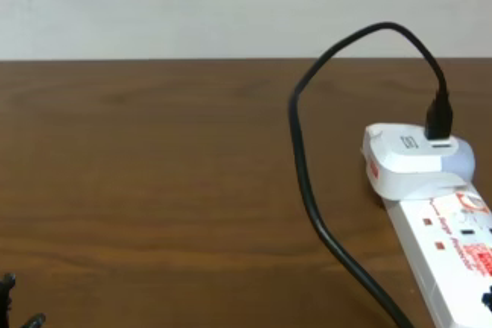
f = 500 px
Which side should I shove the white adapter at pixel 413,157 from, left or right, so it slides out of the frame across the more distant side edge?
Right.
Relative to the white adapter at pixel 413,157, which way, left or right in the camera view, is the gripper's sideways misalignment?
Left.
